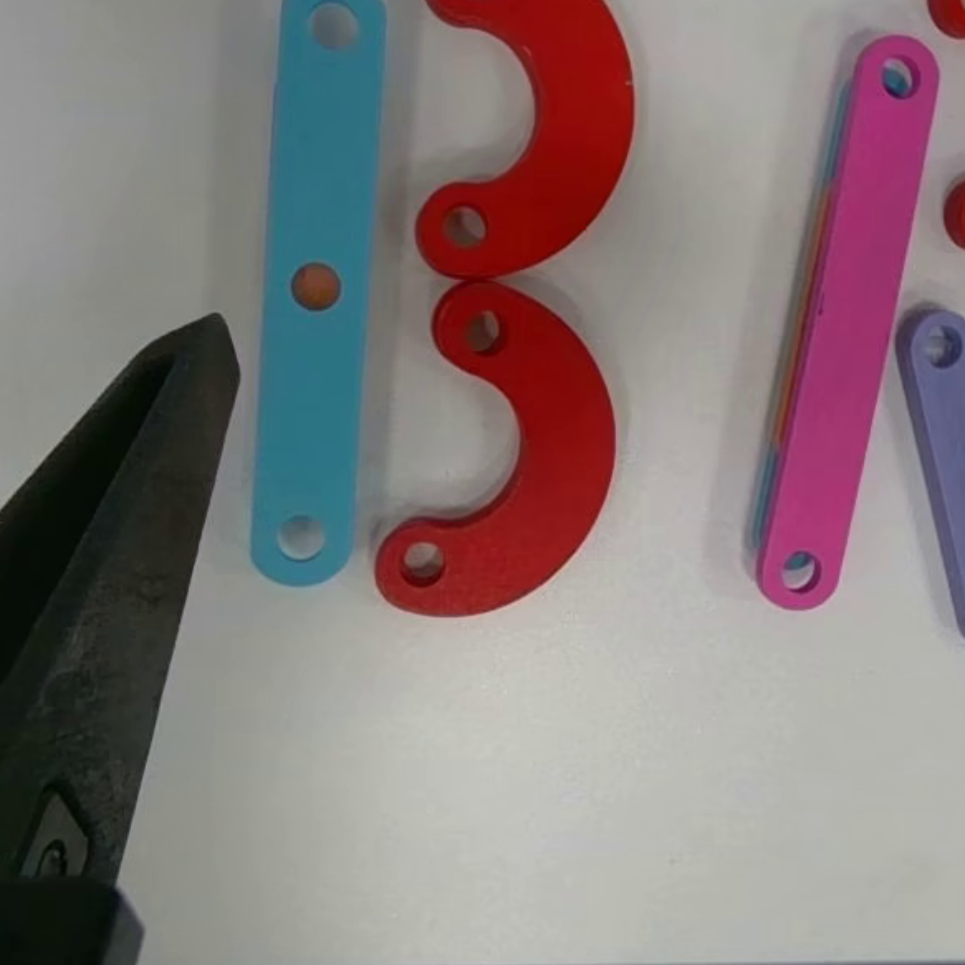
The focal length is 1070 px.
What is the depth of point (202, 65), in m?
0.212
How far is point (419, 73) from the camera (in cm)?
22.2
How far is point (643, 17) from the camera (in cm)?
23.2
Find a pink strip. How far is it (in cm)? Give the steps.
Location: (840, 366)
Opposite edges: (791, 608), (904, 37)
Apparent size = √((904 - 791)² + (608 - 37)²) = 582 px
Real size ≈ 13.1 cm
Depth = focal length × real size / apparent size = 1070 × 13.1 / 582 = 24.1 cm
